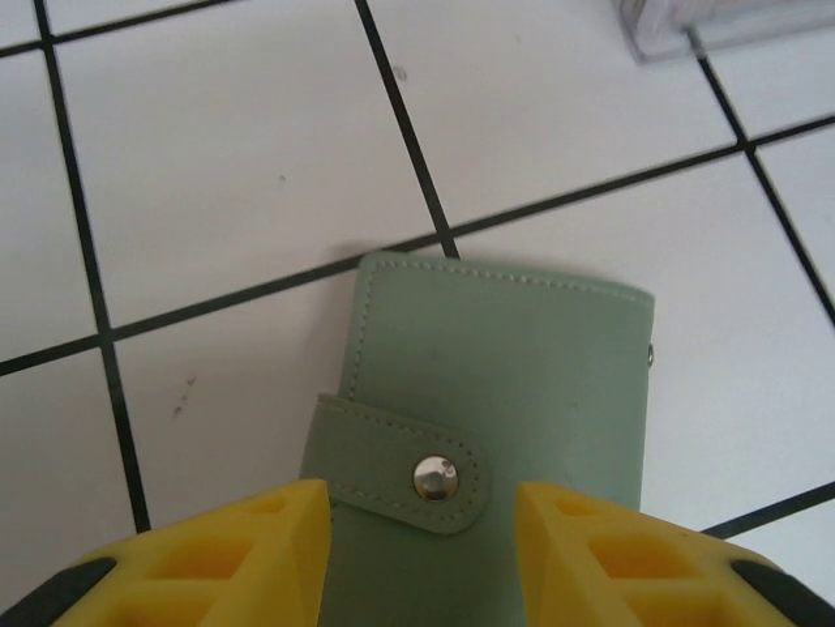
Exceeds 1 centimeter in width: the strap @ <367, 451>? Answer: yes
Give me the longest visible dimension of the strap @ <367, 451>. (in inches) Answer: Roughly 1.7 inches at its longest.
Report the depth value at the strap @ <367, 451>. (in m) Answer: I'd say 0.118 meters.
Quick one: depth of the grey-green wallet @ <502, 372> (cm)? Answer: Estimated at 12.5 centimeters.
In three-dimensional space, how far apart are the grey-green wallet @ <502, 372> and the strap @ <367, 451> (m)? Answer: That's roughly 0.037 meters.
